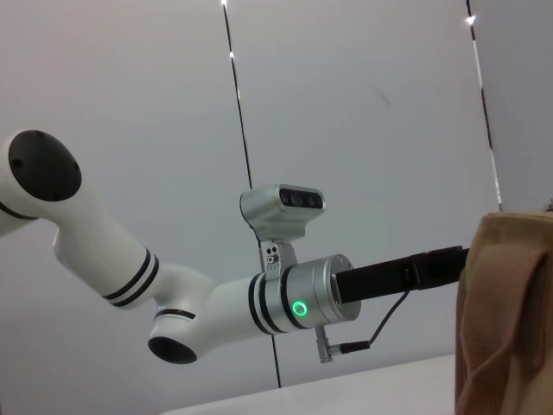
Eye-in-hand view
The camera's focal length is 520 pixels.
Question: How long would a straight line from the spot at pixel [332, 218] to the spot at pixel [272, 30] be? Report lengths in cm. Leave out the unit.
Answer: 31.5

Question: How long would a straight line from the spot at pixel [467, 142] to the spot at pixel [512, 153] be? Report lengths in cm. Leave out the unit.
Answer: 7.2

Question: How long would a straight line from the spot at pixel [203, 373] to the spot at pixel [399, 349] be? Report lengths in cm. Leave out the unit.
Answer: 31.2

